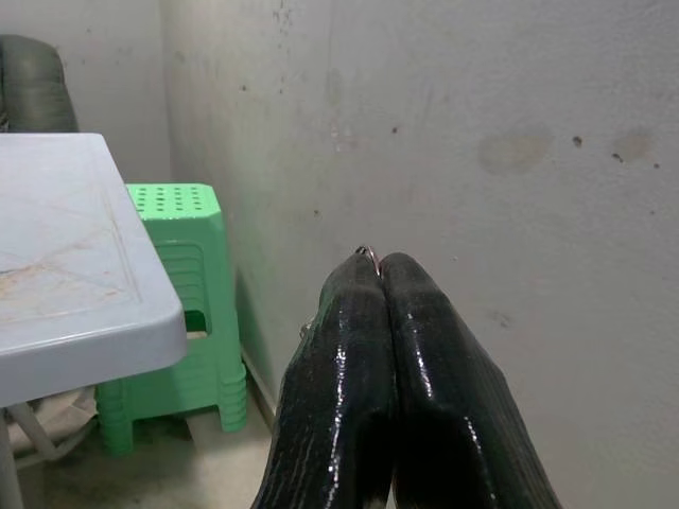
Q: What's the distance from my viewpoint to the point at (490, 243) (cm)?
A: 42.7 cm or so.
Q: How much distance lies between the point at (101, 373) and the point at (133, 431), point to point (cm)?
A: Approximately 86.3 cm.
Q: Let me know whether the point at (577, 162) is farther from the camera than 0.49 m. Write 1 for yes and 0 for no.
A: 0
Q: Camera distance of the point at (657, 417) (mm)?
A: About 314 mm from the camera.
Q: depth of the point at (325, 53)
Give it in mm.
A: I'd say 674 mm.
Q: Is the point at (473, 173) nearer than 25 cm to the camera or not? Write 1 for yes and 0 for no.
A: 0
